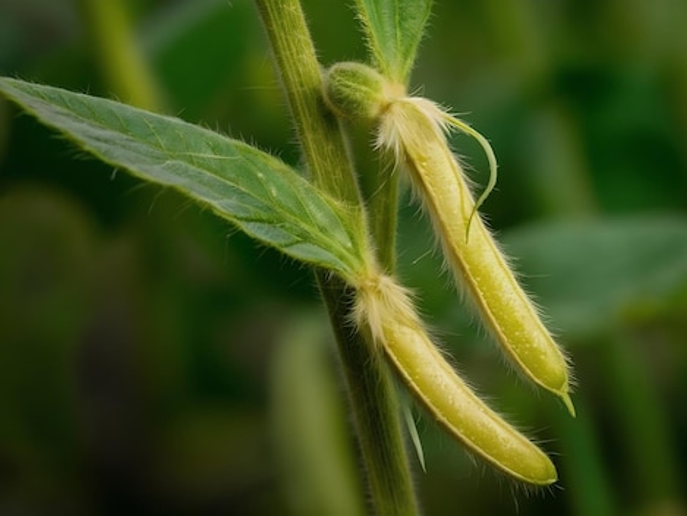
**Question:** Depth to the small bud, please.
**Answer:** Approximately 247 millimeters.

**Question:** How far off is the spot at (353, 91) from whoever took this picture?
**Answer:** Approximately 247 millimeters.

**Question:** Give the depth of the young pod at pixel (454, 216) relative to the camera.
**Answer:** Approximately 244 millimeters.

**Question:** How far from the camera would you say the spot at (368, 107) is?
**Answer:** Approximately 248 millimeters.

